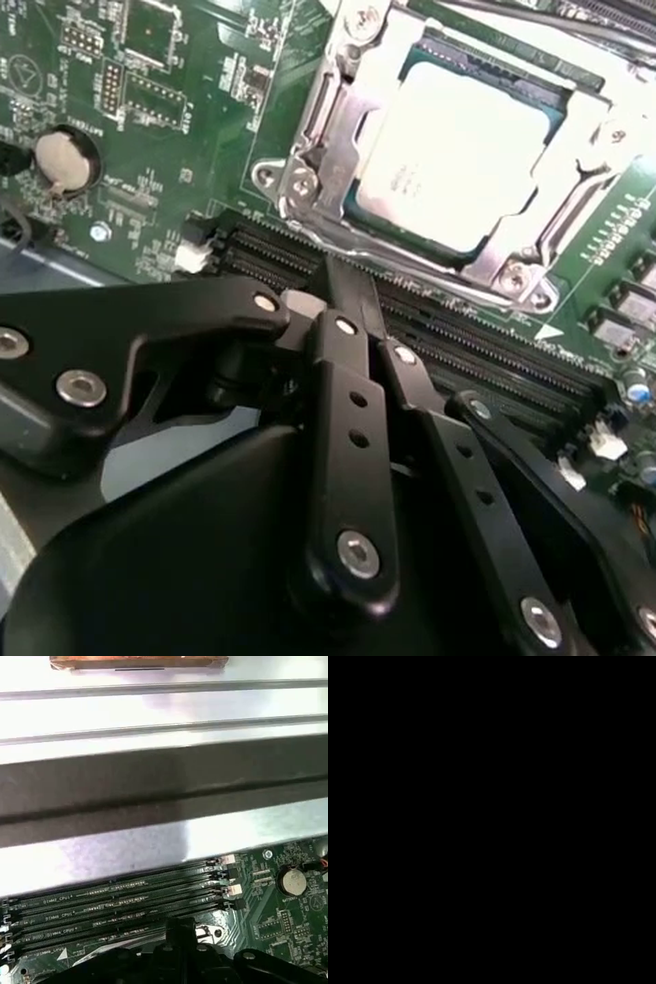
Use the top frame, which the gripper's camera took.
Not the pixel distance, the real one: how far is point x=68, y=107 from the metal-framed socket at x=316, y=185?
0.087 m.
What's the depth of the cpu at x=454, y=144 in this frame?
0.145 m.
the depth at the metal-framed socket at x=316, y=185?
0.162 m.
